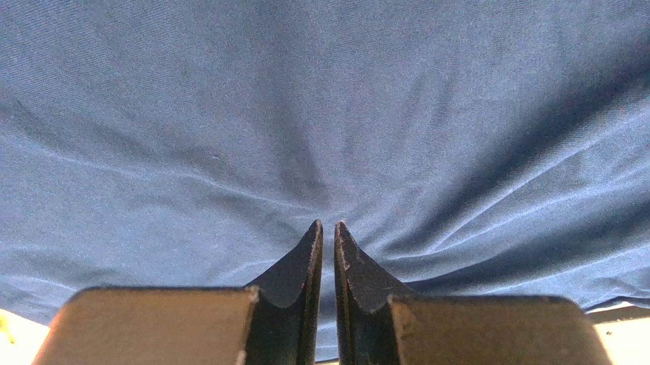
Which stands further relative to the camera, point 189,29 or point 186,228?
point 186,228

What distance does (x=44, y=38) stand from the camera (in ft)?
0.371

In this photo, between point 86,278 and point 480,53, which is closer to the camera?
point 480,53

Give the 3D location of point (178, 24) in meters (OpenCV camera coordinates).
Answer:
(-0.051, -0.055, 0.110)

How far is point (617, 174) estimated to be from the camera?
155 millimetres

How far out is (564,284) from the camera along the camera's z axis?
0.723 ft

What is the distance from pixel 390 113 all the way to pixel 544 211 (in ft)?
0.345

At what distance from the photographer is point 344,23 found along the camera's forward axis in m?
0.110

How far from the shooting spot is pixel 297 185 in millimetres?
160

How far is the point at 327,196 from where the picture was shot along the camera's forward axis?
0.543ft

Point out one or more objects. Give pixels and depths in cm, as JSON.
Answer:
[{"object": "navy t-shirt", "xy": [305, 114], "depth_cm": 13.3}]

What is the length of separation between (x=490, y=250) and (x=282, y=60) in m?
0.158

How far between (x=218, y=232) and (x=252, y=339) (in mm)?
161

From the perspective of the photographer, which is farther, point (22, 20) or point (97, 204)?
point (97, 204)

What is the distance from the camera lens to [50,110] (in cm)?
13.1

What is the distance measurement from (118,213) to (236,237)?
0.206 feet

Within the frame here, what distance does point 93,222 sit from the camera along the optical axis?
0.585ft

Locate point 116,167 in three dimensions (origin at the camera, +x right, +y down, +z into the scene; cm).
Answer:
(-9.9, -0.9, 15.1)
